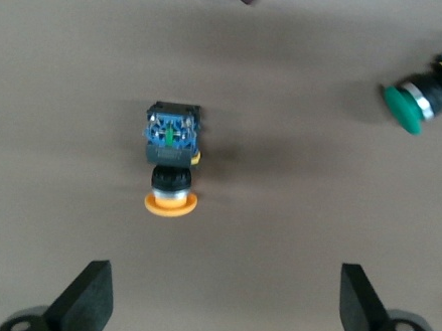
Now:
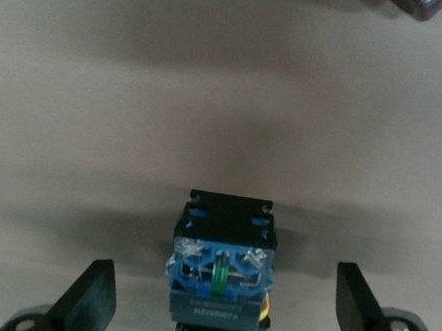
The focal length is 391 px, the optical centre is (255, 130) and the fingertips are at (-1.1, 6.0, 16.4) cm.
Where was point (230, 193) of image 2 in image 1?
[177, 101]
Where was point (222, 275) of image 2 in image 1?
[170, 134]
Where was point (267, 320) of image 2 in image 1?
[199, 168]
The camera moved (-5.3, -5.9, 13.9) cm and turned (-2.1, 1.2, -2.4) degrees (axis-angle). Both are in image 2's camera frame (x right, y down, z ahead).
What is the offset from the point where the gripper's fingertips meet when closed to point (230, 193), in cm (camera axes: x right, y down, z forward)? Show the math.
In image 1: (177, 101)
Lens distortion: small
Corrected for the turn = (177, 101) rotated by (2.1, -1.2, 2.4) degrees = (170, 83)
Disparity in y = 83 - 193 = -110 px
Pixels from centre = 83 - 130 = -47 px
Depth = (focal length * move down - pixels from centre * move ahead) / disparity = (391 * (-5.9) - (-47) * 13.9) / (-110) = (-2306.9 - (-653.3)) / (-110) = -1653.6 / (-110) = 15.0 cm
Right of the camera = (x - centre x) * depth / focal length = (230 - 255) * 15.0 / 391 = -1.0 cm
Down from the camera = (y - centre y) * depth / focal length = (193 - 130) * 15.0 / 391 = 2.4 cm
Offset = (right, down, depth) - fingertips = (-1.0, 2.4, 15.0) - (-1.1, 6.0, 16.4) = (0.1, -3.6, -1.4) cm
Between the fingers? no
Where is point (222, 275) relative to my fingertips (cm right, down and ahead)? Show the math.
In image 1: (170, 134)
Lens distortion: small
Corrected for the turn = (170, 134) rotated by (2.1, -1.2, 2.4) degrees = (162, 116)
Disparity in y = 116 - 275 = -159 px
Pixels from centre = 116 - 130 = -14 px
Depth = (focal length * move down - pixels from centre * move ahead) / disparity = (391 * (-5.9) - (-14) * 13.9) / (-159) = (-2306.9 - (-194.6)) / (-159) = -2112.3 / (-159) = 13.3 cm
Right of the camera = (x - centre x) * depth / focal length = (222 - 255) * 13.3 / 391 = -1.1 cm
Down from the camera = (y - centre y) * depth / focal length = (275 - 130) * 13.3 / 391 = 4.9 cm
Offset = (right, down, depth) - fingertips = (-1.1, 4.9, 13.3) - (-1.1, 6.0, 16.4) = (0.0, -1.1, -3.1) cm
Between the fingers? maybe
